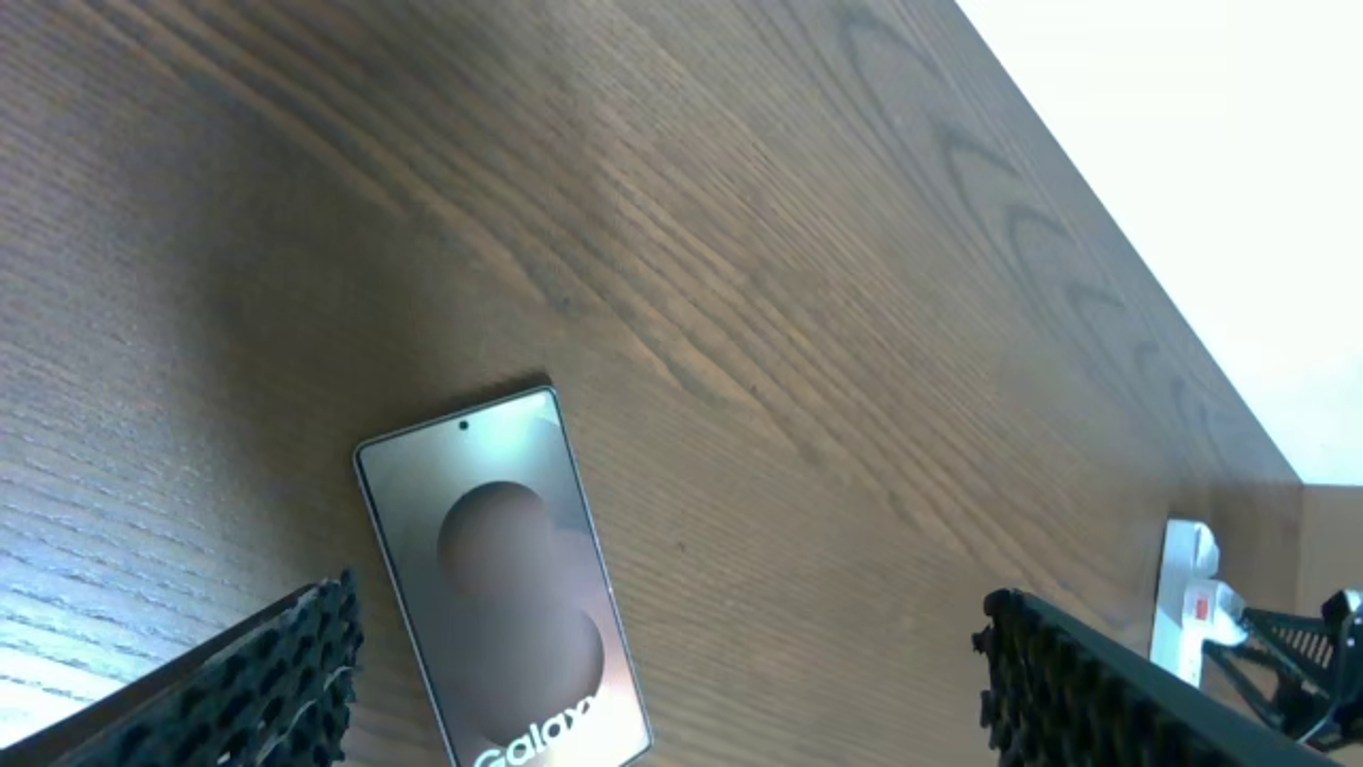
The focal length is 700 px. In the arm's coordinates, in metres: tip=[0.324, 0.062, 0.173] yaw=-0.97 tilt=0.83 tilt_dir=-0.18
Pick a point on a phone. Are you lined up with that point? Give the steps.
Phone: at (471, 486)
Where the gripper would land if it went straight down: (369, 522)
Error right in the picture ≈ 0.035 m
Error up in the picture ≈ 0.011 m
Picture right, in the arm's axes = (cos(yaw), sin(yaw)) = (cos(-0.97), sin(-0.97)) = (0.565, -0.825)
Picture up, in the arm's axes = (-sin(yaw), cos(yaw)) = (0.825, 0.565)
Move = error right · picture right + error up · picture up = 0.035 · (0.565, -0.825) + 0.011 · (0.825, 0.565) = (0.029, -0.023) m
New position = tip + move = (0.324, 0.062) + (0.029, -0.023) = (0.353, 0.039) m
Distance to move = √(0.029² + (-0.023)²) = 0.037 m
Lined up (within 0.02 m)? 0.037 ≥ 0.02, so no
